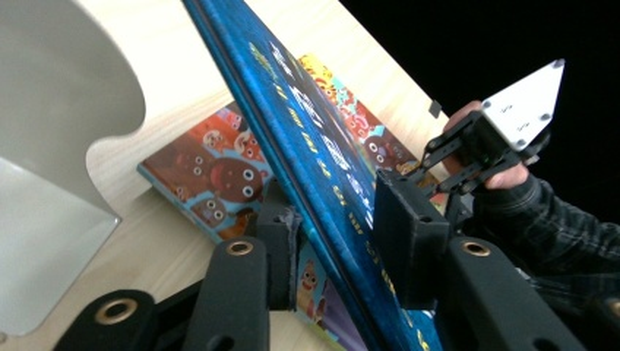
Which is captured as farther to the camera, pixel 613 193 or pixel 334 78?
pixel 613 193

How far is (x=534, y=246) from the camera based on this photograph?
0.471m

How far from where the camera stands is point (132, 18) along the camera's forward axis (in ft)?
1.045

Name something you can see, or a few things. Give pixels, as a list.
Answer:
- book (307, 123)

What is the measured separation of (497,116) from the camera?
295 millimetres

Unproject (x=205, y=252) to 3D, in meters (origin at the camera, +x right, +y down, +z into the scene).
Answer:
(-0.085, 0.062, 0.257)

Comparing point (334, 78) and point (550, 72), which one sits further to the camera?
point (334, 78)

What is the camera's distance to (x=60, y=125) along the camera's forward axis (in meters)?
0.161

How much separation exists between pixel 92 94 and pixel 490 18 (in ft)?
3.555

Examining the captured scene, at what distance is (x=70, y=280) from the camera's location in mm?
204

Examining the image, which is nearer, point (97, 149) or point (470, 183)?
point (97, 149)

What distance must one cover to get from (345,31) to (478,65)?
68.5 centimetres

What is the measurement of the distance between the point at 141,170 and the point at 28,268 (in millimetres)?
87

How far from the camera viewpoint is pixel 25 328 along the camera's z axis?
0.184m

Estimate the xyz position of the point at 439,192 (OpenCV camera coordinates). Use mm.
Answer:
(136, 17, 333)

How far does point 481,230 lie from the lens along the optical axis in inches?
20.53

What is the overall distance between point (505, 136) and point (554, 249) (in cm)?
28.2

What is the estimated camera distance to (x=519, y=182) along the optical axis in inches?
15.75
